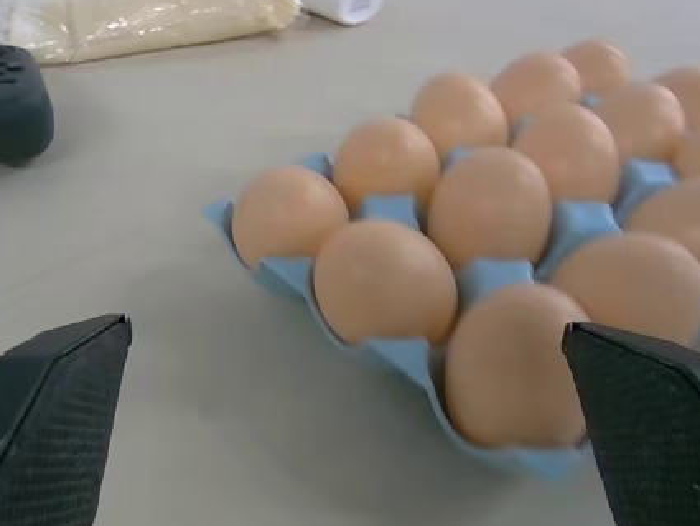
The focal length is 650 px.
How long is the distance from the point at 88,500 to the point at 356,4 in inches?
17.28

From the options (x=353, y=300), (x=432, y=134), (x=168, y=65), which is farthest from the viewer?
(x=168, y=65)

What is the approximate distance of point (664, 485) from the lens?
0.08 metres

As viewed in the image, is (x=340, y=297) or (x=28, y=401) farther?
(x=340, y=297)

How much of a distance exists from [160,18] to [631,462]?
1.350ft

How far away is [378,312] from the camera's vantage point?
0.18 metres

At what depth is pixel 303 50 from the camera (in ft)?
1.44

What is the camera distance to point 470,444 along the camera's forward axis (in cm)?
16.4

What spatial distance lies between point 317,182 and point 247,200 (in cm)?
2.3

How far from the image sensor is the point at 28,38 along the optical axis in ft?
1.22

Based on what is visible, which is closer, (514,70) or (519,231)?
(519,231)

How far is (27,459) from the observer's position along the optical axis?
6.2 centimetres

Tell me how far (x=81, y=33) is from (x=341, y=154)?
0.26 meters

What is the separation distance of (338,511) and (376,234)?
77 mm

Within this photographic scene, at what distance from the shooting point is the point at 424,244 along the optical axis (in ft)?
0.63

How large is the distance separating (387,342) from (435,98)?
122 mm

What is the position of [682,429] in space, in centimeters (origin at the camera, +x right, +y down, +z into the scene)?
(3.7, 1.9, 7.4)

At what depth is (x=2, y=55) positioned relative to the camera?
1.025 ft

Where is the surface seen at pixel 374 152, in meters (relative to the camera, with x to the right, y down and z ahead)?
(0.008, -0.037, 0.225)

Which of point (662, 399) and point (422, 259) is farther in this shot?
point (422, 259)

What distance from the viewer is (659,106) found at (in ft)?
0.86

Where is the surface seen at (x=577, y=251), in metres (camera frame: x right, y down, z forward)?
(0.067, -0.003, 0.197)

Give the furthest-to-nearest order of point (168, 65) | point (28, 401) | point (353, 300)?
point (168, 65)
point (353, 300)
point (28, 401)
